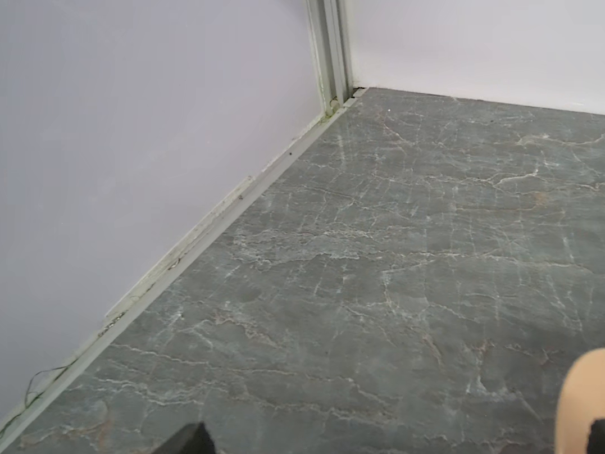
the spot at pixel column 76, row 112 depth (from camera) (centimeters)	29
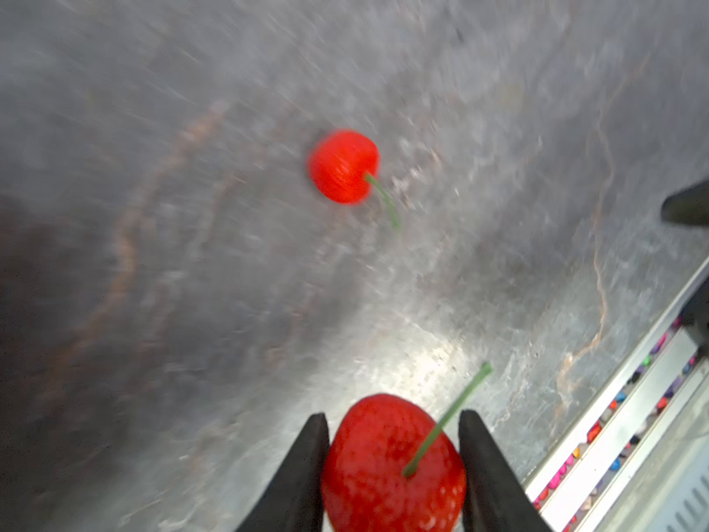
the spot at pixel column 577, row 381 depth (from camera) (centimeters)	20
